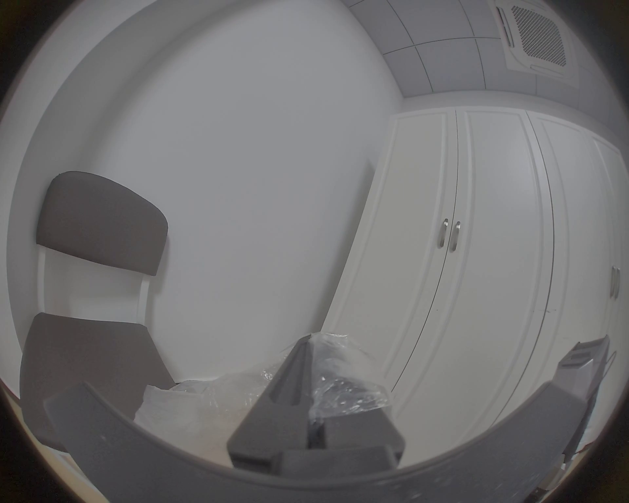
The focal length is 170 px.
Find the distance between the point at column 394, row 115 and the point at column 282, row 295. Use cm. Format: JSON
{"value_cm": 121.4}
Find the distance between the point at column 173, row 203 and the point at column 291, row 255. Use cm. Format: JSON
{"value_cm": 53.4}
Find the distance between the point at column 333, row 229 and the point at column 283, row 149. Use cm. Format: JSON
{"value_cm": 50.7}
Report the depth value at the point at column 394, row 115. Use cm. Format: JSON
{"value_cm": 78.3}
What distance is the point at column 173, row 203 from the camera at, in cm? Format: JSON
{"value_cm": 42.6}
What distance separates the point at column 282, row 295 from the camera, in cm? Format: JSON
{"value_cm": 82.1}
